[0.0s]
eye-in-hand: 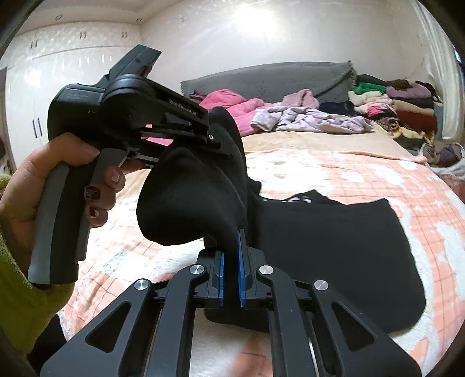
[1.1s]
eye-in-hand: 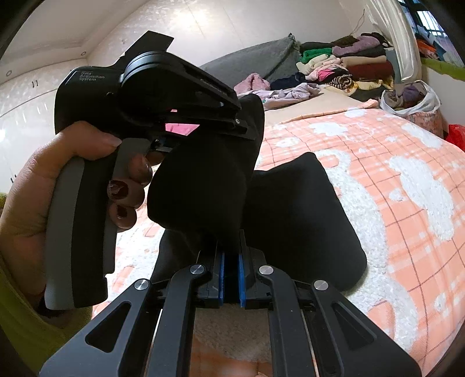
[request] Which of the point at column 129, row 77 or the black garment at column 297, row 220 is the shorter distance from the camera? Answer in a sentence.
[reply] Between the black garment at column 297, row 220 and the point at column 129, row 77, the nearer to the camera turns out to be the point at column 129, row 77.
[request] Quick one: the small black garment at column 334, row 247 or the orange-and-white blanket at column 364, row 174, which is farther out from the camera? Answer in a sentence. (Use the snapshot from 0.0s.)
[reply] Between the orange-and-white blanket at column 364, row 174 and the small black garment at column 334, row 247, the object deeper in the scene is the orange-and-white blanket.
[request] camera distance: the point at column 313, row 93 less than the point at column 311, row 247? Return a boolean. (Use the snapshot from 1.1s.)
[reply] false
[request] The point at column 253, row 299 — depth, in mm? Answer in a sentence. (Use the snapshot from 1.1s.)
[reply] From where the picture was taken, the point at column 253, row 299 is about 64 mm away.
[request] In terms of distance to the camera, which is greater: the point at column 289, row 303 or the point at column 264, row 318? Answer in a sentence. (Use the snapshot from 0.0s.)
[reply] Of the two, the point at column 289, row 303 and the point at column 264, row 318, the farther is the point at column 264, row 318.
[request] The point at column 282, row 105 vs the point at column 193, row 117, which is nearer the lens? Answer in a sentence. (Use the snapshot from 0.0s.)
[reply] The nearer to the camera, of the point at column 282, row 105 and the point at column 193, row 117, is the point at column 193, row 117.
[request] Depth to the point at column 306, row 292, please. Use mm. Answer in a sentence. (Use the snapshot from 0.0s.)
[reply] From the lens, the point at column 306, row 292 is about 67 mm away.
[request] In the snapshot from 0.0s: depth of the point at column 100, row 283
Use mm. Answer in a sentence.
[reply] The point at column 100, row 283 appears at a camera distance of 198 mm.
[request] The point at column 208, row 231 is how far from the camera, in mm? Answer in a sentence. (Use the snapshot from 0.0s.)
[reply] Seen from the camera, the point at column 208, row 231 lies at a depth of 106 mm.
